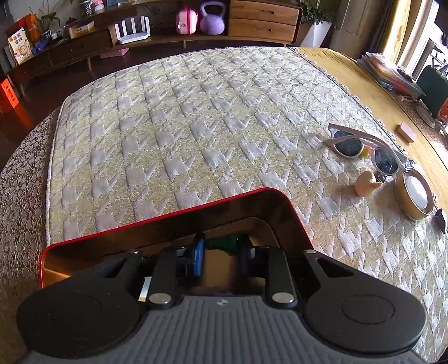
which nearer the red-rimmed box at (174, 216) vs the spot at (212, 68): red-rimmed box at (174, 216)
true distance the spot at (88, 144) to the long wooden sideboard at (168, 31) (centimetres): 151.7
the spot at (117, 116) distance from the red-rimmed box at (174, 216) (centimetres): 20.8
Euclidean the spot at (358, 141)–the spot at (212, 68) (centimetres): 26.3
